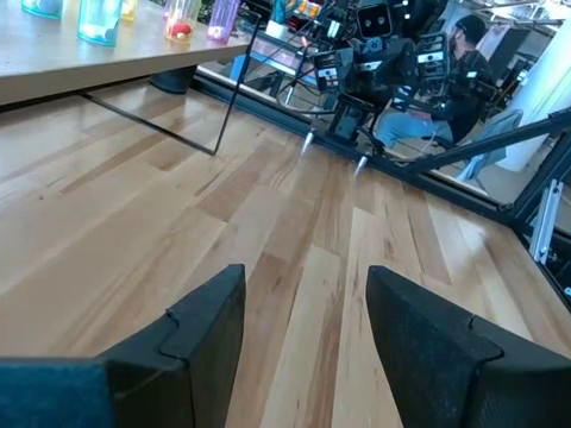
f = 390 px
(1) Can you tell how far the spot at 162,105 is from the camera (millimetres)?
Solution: Depth: 589 millimetres.
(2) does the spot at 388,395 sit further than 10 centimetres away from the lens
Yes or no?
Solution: yes
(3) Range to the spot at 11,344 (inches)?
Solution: It's roughly 8.2 inches from the lens.
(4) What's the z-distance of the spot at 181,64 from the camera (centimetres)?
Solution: 29.3 centimetres.
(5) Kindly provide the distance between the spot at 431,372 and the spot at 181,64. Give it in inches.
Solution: My estimate is 11.2 inches.
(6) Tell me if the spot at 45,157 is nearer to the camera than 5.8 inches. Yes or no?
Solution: no
